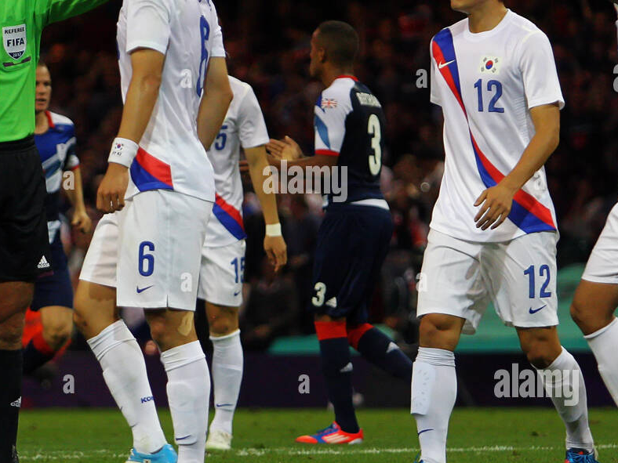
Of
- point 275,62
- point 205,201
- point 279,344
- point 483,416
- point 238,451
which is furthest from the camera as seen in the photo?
point 275,62

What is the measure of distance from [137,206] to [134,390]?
3.09 feet

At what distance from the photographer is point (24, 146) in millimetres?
5860

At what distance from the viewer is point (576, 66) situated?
15.9 m

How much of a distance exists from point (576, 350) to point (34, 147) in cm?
872

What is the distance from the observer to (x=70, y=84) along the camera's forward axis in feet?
63.4

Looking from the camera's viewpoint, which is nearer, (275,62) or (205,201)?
(205,201)

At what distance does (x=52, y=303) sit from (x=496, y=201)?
13.5ft

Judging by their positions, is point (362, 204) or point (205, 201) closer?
point (205, 201)

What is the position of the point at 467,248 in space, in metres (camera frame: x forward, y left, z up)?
(5.71, -0.68, -0.07)

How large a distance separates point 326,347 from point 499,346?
580cm

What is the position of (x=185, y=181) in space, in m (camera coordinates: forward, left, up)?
(5.20, 0.48, 0.20)

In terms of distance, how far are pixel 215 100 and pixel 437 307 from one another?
1299mm

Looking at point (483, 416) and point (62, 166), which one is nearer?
point (62, 166)

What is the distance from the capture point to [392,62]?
16.7 metres

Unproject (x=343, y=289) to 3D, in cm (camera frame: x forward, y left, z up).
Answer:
(870, -23, -38)

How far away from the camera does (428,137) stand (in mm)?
15665

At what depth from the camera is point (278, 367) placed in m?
13.0

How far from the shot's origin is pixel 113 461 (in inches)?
288

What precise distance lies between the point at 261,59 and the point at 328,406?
23.6 ft

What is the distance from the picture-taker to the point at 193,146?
5284mm

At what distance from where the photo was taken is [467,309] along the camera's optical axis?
5.76m

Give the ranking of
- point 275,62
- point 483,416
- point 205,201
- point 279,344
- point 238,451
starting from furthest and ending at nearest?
point 275,62, point 279,344, point 483,416, point 238,451, point 205,201
